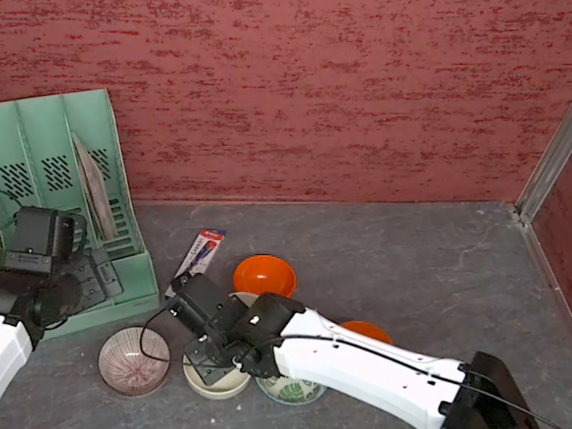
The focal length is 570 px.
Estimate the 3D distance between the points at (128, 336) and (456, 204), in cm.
76.0
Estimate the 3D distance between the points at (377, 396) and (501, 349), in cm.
59.1
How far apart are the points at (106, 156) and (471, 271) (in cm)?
76.3
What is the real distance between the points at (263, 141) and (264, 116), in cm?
6.3
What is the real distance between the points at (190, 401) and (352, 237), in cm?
49.0
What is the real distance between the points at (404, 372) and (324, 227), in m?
0.701
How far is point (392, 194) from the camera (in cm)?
126.0
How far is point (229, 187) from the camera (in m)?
1.242
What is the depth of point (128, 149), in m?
1.164
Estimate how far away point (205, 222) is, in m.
1.209
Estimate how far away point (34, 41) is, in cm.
97.6
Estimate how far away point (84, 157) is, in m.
1.043
